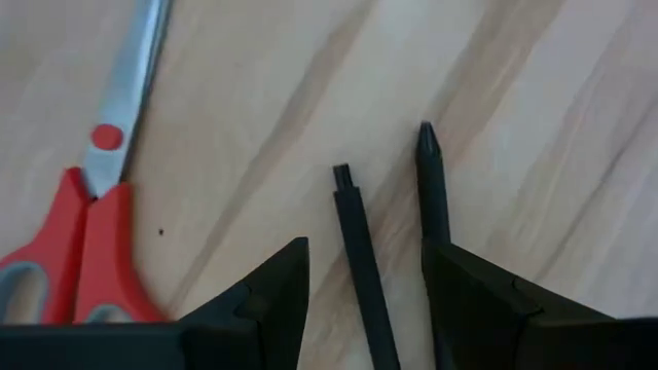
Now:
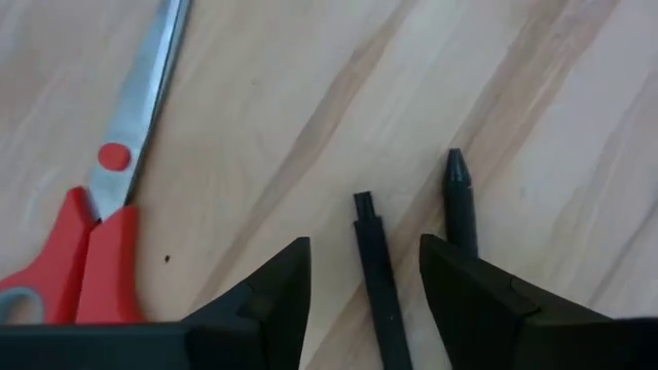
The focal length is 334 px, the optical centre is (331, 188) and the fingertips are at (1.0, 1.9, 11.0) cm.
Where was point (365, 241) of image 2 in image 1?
[344, 209]
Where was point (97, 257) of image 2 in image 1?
[95, 231]
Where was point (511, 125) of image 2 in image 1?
[479, 99]
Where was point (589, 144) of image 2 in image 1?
[551, 114]
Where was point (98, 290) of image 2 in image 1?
[98, 261]
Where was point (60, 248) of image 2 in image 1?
[60, 223]
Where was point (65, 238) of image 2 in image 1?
[64, 214]
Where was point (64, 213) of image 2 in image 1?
[62, 190]
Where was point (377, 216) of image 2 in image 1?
[355, 186]
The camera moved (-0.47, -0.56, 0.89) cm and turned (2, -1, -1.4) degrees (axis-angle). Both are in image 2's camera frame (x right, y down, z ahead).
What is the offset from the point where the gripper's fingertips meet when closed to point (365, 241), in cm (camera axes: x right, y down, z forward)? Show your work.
In image 1: (344, 209)
Lens distortion: small
Without the rotation = (344, 209) rotated by (-2, 1, 1.4) degrees = (349, 221)
Shift in y = 221 - 241 = -20 px
Pixels from centre = 221 - 188 = 33 px
Depth = (focal length * move down - pixels from centre * move ahead) / shift = (334 * (-0.56) - 33 * 0.89) / (-20) = (-187.04 - 29.37) / (-20) = -216.41 / (-20) = 10.8 cm
Right of the camera = (x - centre x) * depth / focal length = (365 - 331) * 10.8 / 334 = 1.1 cm
Down from the camera = (y - centre y) * depth / focal length = (241 - 188) * 10.8 / 334 = 1.7 cm
Offset = (right, down, depth) - fingertips = (1.1, 1.7, 10.8) - (1.0, 1.9, 11.0) = (0.1, -0.2, -0.2) cm
If I closed now, would that point be between the fingertips? yes
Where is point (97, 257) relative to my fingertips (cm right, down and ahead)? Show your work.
In image 1: (95, 231)
Lens distortion: small
Without the rotation = (95, 231) rotated by (-2, 1, 1.4) degrees = (101, 237)
Shift in y = 237 - 257 = -20 px
Pixels from centre = 237 - 188 = 49 px
Depth = (focal length * move down - pixels from centre * move ahead) / shift = (334 * (-0.56) - 49 * 0.89) / (-20) = (-187.04 - 43.61) / (-20) = -230.65 / (-20) = 11.5 cm
Right of the camera ≈ -8.2 cm
Down from the camera ≈ 2.4 cm
Offset = (right, down, depth) - fingertips = (-8.2, 2.4, 11.5) - (1.0, 1.9, 11.0) = (-9.2, 0.5, 0.5) cm
If I closed now, would that point be between the fingertips? no
